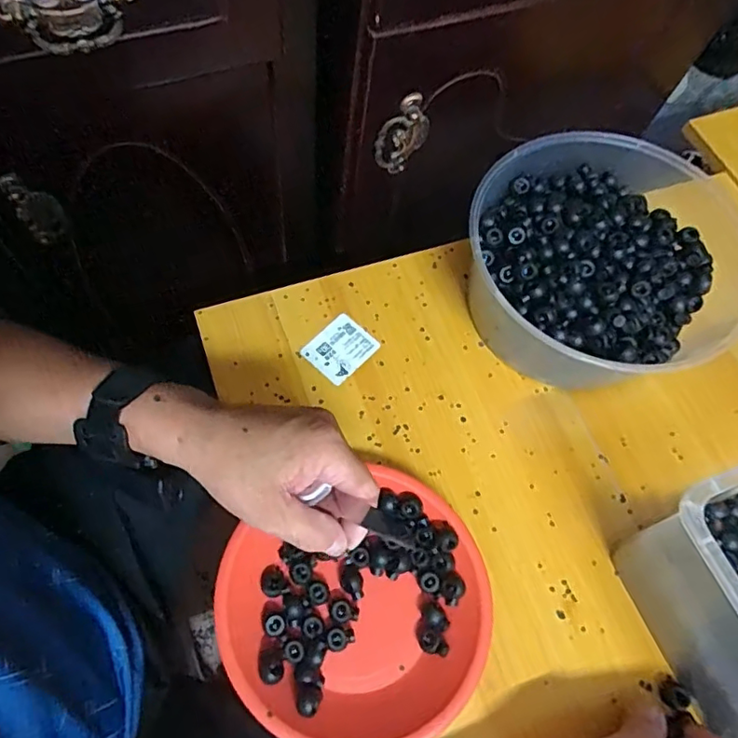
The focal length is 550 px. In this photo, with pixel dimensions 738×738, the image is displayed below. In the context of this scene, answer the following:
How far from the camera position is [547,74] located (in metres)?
0.552

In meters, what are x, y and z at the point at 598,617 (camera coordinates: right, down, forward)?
(0.175, 0.192, 0.436)

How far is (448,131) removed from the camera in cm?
60.8

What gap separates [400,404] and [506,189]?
0.214 meters

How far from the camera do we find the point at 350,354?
507 millimetres

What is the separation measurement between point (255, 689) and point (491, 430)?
0.277m

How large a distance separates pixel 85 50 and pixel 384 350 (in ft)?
1.080

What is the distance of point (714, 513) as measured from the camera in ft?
1.506

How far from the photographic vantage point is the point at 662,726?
0.381m

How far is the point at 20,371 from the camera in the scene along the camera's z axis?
32.7cm

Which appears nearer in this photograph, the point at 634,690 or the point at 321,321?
the point at 634,690

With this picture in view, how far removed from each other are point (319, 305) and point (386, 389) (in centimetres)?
10.4

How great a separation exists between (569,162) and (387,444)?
11.87 inches

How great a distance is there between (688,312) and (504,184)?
0.190m

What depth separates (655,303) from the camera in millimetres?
477

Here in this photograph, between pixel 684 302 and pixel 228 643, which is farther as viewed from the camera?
pixel 684 302

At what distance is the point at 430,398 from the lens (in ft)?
1.626

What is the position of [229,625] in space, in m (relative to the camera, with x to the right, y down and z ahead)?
(-0.100, 0.183, 0.378)

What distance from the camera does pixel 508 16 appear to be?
45.8 cm

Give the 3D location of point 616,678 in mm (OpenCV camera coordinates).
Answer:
(181, 229, 418)

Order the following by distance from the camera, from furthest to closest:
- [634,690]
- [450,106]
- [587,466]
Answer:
1. [450,106]
2. [587,466]
3. [634,690]

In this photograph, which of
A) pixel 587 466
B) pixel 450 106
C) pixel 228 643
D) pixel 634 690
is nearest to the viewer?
pixel 228 643
